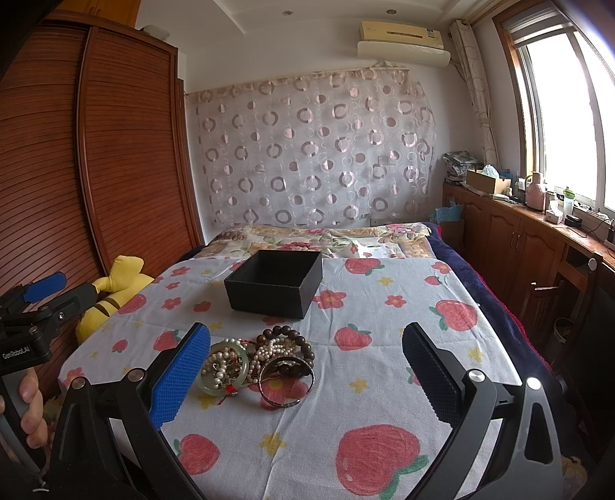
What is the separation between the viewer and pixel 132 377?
0.058 m

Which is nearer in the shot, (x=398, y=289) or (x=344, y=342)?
(x=344, y=342)

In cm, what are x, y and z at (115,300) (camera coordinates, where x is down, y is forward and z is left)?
(13.6, 58.1, 62.8)

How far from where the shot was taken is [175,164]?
1.175 metres

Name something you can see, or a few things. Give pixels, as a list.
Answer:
- silver bangle (285, 385)
- chair (554, 300)
- pale green jade bangle (223, 371)
- open black box (275, 283)
- wooden cabinet (519, 246)
- dark wooden bead bracelet (286, 340)

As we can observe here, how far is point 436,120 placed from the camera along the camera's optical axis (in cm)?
168.5

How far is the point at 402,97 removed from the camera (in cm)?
164.2

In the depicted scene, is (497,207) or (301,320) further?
(497,207)

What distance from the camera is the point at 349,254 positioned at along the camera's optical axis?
1.143 m

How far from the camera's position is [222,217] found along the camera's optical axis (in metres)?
2.313

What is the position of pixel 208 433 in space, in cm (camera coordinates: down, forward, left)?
(17.5, 17.5, 9.9)

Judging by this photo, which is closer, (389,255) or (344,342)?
(344,342)

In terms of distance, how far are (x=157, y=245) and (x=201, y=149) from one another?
1.444m

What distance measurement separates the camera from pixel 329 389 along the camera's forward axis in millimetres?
227

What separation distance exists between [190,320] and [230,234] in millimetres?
1210

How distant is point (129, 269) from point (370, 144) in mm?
2008

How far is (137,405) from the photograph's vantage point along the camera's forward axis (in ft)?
0.154

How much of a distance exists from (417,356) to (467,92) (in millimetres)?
2665
